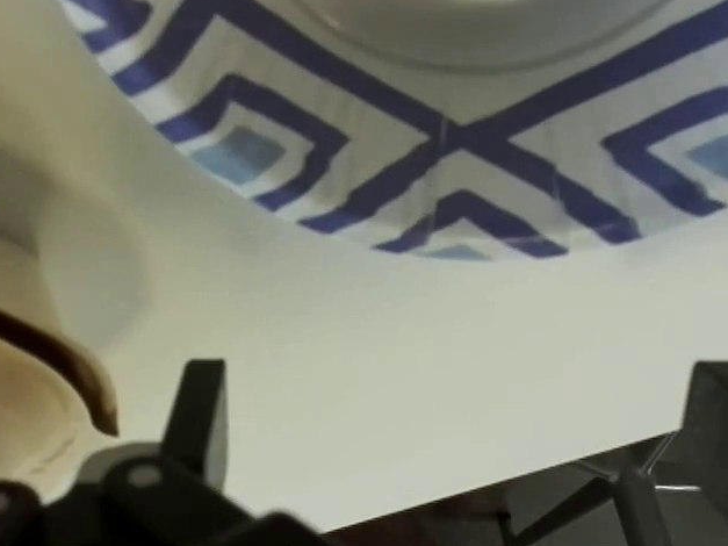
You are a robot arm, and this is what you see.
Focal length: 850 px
What depth does the camera see point column 475, row 127 at, in cm?
16.5cm
What depth does the camera see point column 662, row 452 at, in cm?
120.3cm
What depth does the camera see point column 538, row 194 at, in cm?
15.9cm
